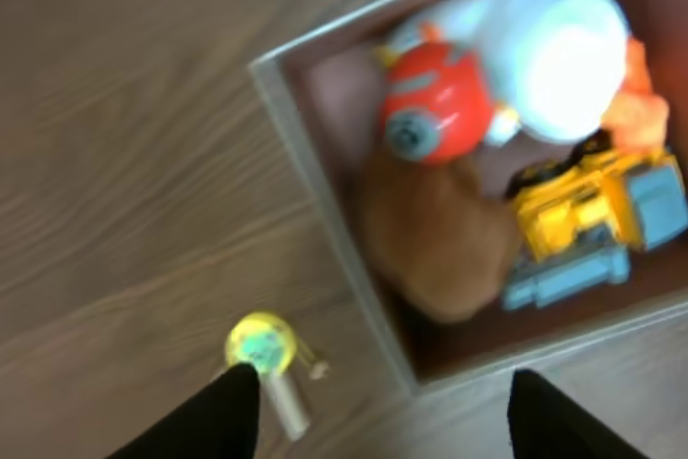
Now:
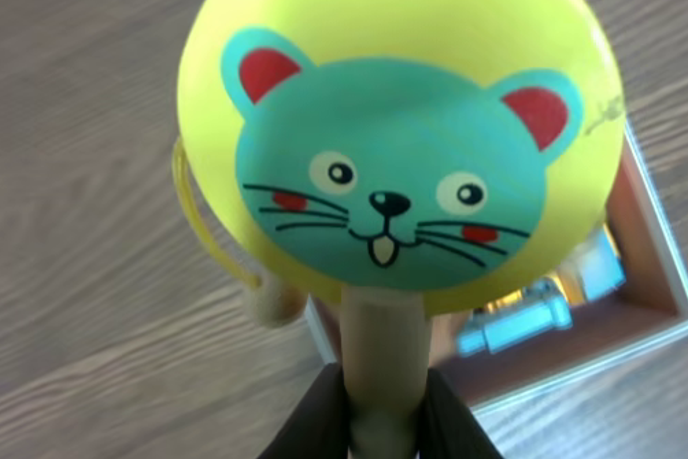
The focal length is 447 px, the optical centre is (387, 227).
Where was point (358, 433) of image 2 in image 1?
moved
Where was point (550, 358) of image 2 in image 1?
[598, 302]
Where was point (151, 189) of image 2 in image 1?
[170, 117]
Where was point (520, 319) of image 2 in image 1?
[574, 272]
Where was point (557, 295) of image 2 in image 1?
[615, 244]
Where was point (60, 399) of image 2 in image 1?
[113, 323]
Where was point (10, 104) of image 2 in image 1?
out of view
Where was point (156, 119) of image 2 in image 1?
[165, 36]
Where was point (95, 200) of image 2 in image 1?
[112, 130]
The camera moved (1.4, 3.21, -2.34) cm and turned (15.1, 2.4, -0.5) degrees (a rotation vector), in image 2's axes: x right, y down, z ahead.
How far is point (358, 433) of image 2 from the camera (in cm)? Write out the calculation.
In image 1: it moved, so can't triangulate
Depth ≈ 8.2 cm
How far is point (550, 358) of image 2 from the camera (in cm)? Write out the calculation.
In image 1: (598, 302)
Lens distortion: small
Without the rotation = (598, 302) rotated by (-15.1, -2.4, 0.5) degrees = (591, 431)
Shift in y = 431 − 358 = 73 px
Pixels from centre = 431 − 227 = 204 px
Depth = (focal length × move down − pixels from centre × move ahead) ÷ shift = (447 × 3.21 − 204 × (-2.34)) ÷ 73 = (1434.87 − (-477.36)) ÷ 73 = 1912.23 ÷ 73 = 26.2 cm
